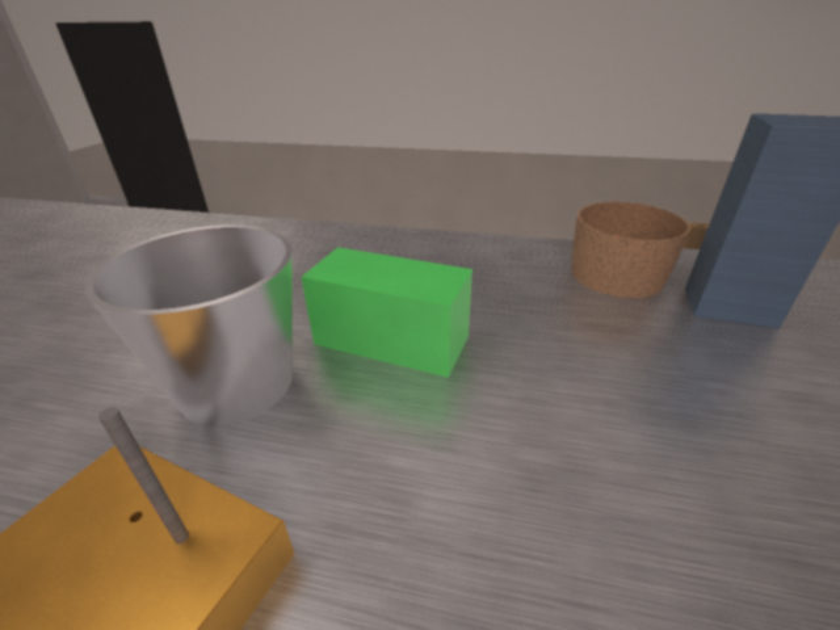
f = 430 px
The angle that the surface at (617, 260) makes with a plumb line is 4°.
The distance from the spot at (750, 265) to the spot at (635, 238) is 9.8 cm.
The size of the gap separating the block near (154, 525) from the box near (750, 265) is 28.0 cm.
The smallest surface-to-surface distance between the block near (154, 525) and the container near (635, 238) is 25.8 cm.
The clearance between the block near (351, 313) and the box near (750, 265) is 15.5 cm.
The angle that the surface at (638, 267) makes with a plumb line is 4°.
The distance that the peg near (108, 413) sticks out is 6.0 cm.
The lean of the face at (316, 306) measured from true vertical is 0°.
